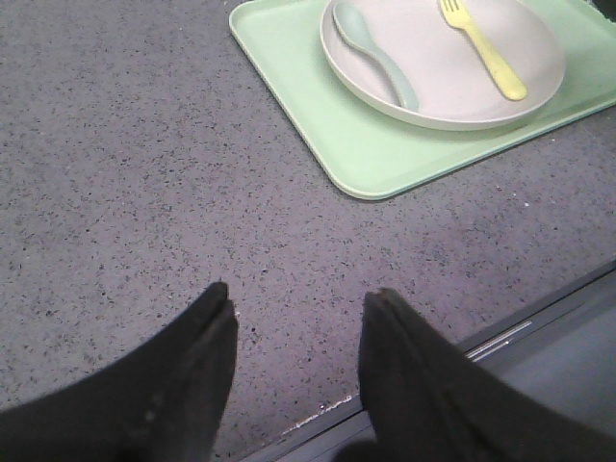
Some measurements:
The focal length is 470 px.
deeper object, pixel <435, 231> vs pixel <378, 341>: Pixel <435, 231>
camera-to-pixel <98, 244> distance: 325 mm
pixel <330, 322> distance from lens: 303 mm
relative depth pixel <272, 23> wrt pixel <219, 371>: 378 mm
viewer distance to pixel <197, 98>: 414 mm
